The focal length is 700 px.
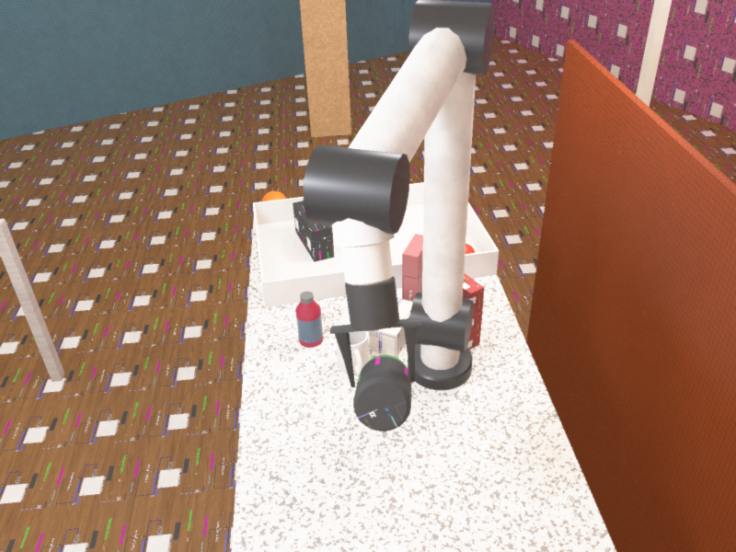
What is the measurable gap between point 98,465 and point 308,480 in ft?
4.131

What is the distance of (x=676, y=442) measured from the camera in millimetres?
1516

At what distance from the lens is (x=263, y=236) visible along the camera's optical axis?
6.541ft

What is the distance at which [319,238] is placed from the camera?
184.6 cm

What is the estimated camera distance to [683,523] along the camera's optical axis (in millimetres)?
1517

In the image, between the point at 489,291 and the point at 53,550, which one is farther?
the point at 53,550

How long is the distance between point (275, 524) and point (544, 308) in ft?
4.610

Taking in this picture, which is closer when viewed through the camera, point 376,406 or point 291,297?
point 376,406

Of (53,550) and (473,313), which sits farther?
(53,550)

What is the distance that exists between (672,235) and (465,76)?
0.638 m

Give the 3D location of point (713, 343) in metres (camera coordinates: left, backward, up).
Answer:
(-0.663, -1.338, -0.130)

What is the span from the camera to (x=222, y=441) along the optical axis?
92.18 inches

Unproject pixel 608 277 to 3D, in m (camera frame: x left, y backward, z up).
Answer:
(-0.623, -1.806, -0.004)

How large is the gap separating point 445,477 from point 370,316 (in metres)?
0.503

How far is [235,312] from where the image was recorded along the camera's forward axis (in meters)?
2.906

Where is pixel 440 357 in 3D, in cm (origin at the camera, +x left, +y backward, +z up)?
(-15.1, -146.1, -17.1)

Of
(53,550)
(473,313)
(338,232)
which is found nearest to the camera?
(338,232)

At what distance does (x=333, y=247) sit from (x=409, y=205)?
1.138 feet

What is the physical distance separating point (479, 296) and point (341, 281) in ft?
1.253

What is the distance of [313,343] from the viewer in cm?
159.8

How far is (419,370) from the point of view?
4.864ft

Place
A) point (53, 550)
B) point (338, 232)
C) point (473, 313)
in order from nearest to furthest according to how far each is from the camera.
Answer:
point (338, 232), point (473, 313), point (53, 550)

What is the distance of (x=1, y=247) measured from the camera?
2.247 metres
